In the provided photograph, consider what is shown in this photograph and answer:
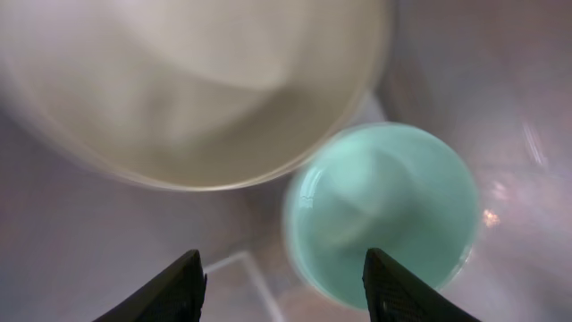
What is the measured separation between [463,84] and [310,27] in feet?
0.45

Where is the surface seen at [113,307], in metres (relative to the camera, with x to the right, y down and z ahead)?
(-0.150, 0.125, 0.247)

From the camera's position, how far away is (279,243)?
0.808 feet

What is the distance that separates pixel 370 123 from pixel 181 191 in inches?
6.46

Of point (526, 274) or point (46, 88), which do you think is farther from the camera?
point (526, 274)

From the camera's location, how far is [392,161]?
0.22 m

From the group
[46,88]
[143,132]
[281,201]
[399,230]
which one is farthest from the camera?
[281,201]

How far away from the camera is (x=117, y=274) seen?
0.799ft

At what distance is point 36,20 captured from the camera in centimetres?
15.0

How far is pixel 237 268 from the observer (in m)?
0.25

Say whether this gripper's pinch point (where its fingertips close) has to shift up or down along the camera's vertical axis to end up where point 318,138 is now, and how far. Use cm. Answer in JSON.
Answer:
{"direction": "up", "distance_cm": 4.8}

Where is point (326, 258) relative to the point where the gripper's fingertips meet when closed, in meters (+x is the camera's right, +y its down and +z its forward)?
(0.030, 0.037, 0.119)

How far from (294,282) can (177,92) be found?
0.591 feet

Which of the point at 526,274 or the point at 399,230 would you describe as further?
the point at 526,274

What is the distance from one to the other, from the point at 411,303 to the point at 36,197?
0.29m

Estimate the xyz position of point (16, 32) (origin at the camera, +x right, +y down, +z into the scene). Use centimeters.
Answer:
(-13.4, -6.4, 14.3)

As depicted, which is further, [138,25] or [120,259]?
[120,259]

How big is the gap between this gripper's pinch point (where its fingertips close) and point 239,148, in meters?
0.11

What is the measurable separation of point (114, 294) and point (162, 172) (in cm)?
16.0

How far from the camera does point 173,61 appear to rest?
0.648ft

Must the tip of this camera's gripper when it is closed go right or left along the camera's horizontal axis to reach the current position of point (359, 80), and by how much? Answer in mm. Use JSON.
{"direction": "right", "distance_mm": 45}

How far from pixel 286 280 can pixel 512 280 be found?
206 mm

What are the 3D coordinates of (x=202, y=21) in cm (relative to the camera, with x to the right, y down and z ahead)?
(-5.8, -9.5, 19.7)

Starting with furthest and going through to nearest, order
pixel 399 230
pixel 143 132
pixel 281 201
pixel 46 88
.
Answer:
pixel 281 201 > pixel 399 230 > pixel 143 132 > pixel 46 88

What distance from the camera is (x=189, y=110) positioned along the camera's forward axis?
0.657ft

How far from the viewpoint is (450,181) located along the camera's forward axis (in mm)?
201

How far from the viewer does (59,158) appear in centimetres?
23.0
